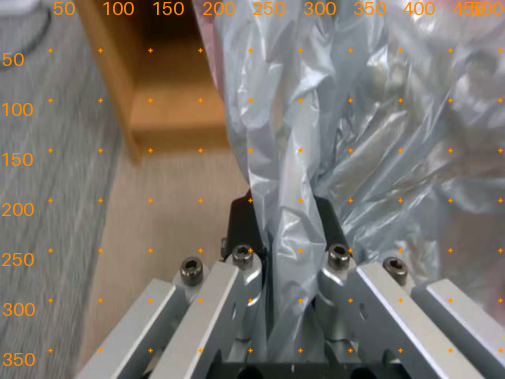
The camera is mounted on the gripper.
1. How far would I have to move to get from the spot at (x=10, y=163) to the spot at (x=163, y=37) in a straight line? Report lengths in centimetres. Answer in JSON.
{"answer_cm": 33.2}
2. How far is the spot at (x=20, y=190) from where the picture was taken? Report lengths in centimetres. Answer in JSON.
{"answer_cm": 43.3}
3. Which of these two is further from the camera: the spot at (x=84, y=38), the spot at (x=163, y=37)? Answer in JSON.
{"answer": "spot at (x=84, y=38)"}
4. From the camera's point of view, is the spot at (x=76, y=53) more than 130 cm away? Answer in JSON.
{"answer": false}
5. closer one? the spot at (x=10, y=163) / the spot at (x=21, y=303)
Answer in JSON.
{"answer": "spot at (x=21, y=303)"}
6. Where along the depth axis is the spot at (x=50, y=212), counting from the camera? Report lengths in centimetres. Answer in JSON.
{"answer_cm": 41.8}
